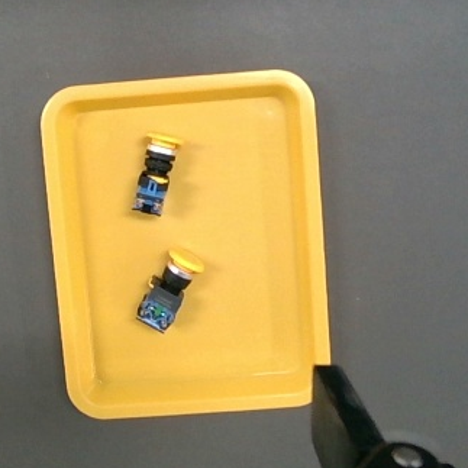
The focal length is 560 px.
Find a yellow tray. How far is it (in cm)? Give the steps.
Position in the image: (245, 341)
Opposite edges: (174, 79), (201, 412)
Apparent size = √((201 − 174)² + (412 − 79)²) = 334 px
Real size ≈ 33.2 cm
Depth = focal length × real size ÷ apparent size = 560 × 33.2 ÷ 334 = 55.7 cm
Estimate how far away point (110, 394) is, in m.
0.577
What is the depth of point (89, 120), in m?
0.570
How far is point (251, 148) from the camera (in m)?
0.568
